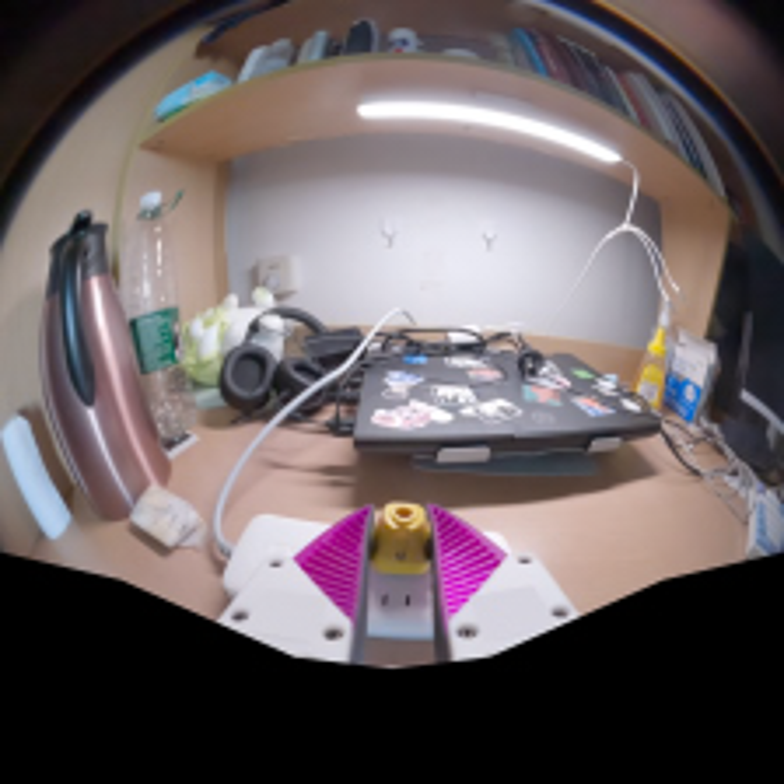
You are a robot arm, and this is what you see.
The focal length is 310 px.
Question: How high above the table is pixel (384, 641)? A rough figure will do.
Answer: Approx. 0 cm

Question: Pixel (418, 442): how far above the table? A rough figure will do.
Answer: Approx. 6 cm

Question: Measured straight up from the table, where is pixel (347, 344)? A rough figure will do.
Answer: Approx. 7 cm

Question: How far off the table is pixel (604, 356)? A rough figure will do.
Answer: Approx. 5 cm

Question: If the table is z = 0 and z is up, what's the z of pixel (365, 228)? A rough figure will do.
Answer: Approx. 26 cm

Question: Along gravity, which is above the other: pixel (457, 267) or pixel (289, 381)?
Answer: Pixel (457, 267)

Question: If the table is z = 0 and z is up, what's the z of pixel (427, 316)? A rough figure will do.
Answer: Approx. 6 cm

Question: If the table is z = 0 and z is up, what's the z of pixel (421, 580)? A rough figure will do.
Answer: Approx. 3 cm

